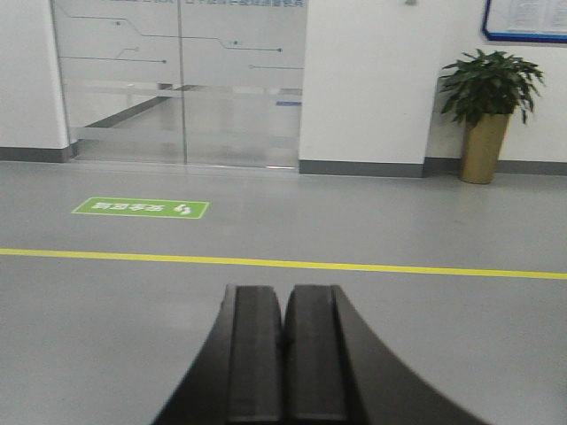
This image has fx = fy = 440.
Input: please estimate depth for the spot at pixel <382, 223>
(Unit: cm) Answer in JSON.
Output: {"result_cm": 248.8}
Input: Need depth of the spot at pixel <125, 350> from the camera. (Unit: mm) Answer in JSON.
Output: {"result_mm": 1441}
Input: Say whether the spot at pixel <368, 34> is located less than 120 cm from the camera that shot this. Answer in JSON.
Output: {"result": false}
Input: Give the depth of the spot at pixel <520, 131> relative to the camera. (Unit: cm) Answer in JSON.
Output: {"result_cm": 338.3}
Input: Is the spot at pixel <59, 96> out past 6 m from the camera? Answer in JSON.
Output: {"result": false}
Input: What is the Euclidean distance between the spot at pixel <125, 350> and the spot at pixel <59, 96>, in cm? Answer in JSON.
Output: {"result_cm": 250.0}
